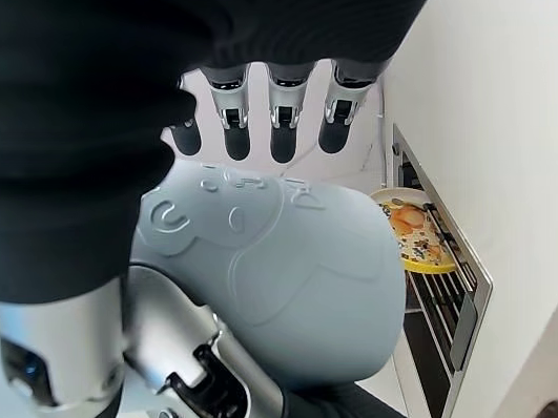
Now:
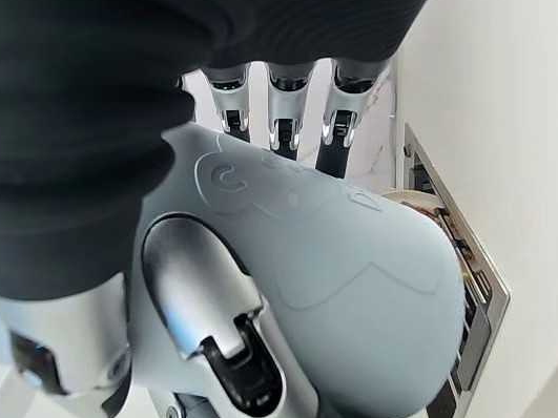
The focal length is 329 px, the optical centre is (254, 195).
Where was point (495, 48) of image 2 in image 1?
[470, 59]
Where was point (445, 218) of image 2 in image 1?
[433, 213]
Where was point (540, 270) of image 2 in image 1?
[516, 260]
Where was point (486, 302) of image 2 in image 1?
[472, 290]
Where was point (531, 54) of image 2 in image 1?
[501, 67]
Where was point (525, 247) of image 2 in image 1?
[503, 240]
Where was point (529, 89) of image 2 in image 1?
[500, 99]
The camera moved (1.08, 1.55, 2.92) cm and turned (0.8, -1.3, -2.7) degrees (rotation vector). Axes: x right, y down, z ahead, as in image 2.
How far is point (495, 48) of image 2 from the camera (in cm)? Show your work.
Same point in image 1: (470, 59)
Lens distortion: small
Corrected for the turn = (470, 59) rotated by (-0.8, 1.3, 2.7) degrees = (486, 73)
Shift in y = 73 − 48 = 25 px
Pixels from centre = 73 − 195 = -122 px
Depth = (focal length × move down − pixels from centre × move ahead) ÷ shift = (329 × 1.55 − (-122) × 2.92) ÷ 25 = (509.95 − (-356.24)) ÷ 25 = 866.19 ÷ 25 = 34.6 cm
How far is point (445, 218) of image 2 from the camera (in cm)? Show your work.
Same point in image 1: (433, 213)
Lens distortion: small
Corrected for the turn = (433, 213) rotated by (-0.8, 1.3, 2.7) degrees = (442, 227)
Shift in y = 227 − 218 = 9 px, too small to triangulate
Depth by eye ≈ 52.2 cm
